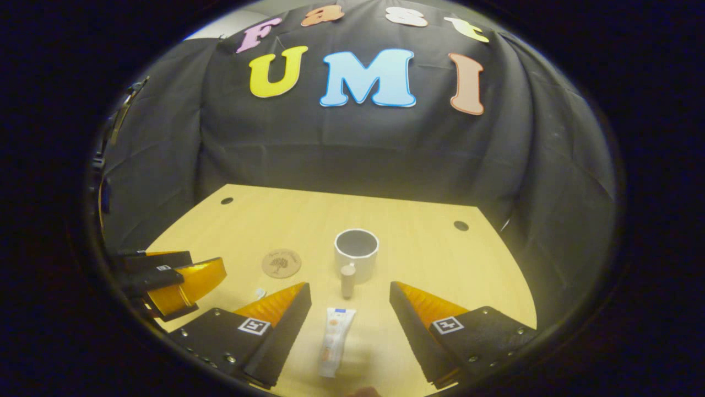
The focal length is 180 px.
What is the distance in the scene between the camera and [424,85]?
46.1cm

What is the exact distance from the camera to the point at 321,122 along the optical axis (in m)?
0.605

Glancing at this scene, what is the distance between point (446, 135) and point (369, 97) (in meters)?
0.316

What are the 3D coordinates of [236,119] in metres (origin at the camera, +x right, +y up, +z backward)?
(-0.575, 0.468, -0.635)

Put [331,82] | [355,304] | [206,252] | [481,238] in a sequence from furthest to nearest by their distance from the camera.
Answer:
[331,82] > [481,238] > [206,252] > [355,304]

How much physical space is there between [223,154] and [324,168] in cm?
58.8

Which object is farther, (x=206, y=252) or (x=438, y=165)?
(x=438, y=165)

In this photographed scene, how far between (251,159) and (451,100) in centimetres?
89.9

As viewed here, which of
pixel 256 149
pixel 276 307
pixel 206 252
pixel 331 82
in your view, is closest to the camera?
pixel 276 307

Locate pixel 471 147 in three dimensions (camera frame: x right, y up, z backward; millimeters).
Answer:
(445, 239, -529)

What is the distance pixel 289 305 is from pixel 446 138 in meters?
0.677

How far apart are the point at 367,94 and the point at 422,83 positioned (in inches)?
8.44

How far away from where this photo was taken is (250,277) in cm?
29.8

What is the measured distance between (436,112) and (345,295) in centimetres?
66.7

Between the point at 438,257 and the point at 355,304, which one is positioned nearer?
the point at 355,304

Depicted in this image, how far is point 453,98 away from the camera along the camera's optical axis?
1.494ft

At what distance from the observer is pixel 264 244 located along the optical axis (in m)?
0.394

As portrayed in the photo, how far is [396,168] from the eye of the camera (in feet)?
2.062

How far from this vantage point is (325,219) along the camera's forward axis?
505mm

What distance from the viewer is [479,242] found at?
15.74 inches

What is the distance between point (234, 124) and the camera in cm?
64.8

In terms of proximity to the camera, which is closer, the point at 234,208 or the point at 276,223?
the point at 276,223

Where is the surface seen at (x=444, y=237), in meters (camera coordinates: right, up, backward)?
(0.248, -0.105, -0.431)
